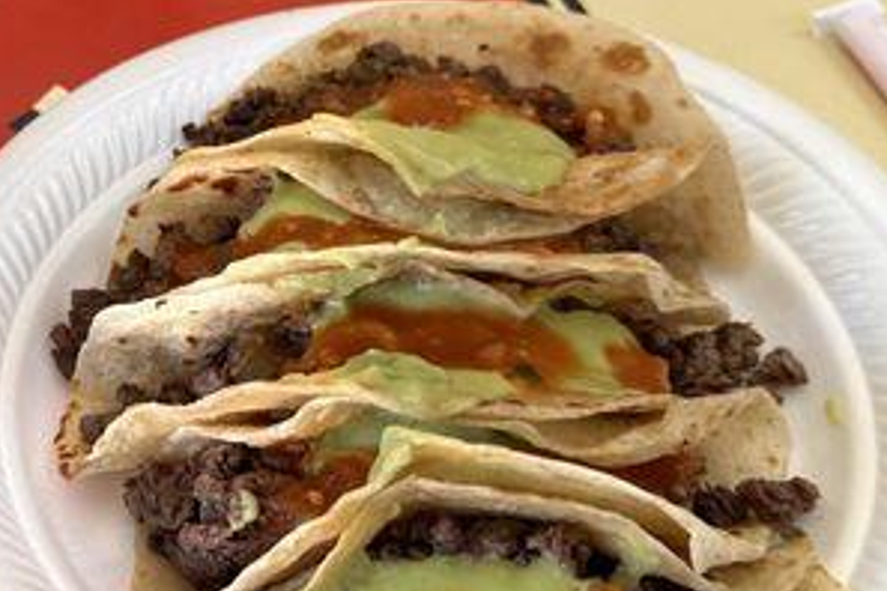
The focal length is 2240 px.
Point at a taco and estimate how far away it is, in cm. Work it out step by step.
Position in the image: (428, 350)
Edge pixels: (82, 356), (792, 356)
Size in pixels = 792 − 82 = 710 px
True size ≈ 14.0 cm
Distance = focal length × true size / size in pixels = 2240 × 14.0 / 710 = 44.2 cm
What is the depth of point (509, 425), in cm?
41.8
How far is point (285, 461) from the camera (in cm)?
43.3
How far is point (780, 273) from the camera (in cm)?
47.5
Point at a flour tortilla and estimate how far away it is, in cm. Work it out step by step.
Position in the image: (467, 419)
Edge pixels: (114, 425), (783, 425)
Size in pixels = 783 − 114 = 669 px
True size ≈ 12.8 cm
Distance = focal length × true size / size in pixels = 2240 × 12.8 / 669 = 42.9 cm
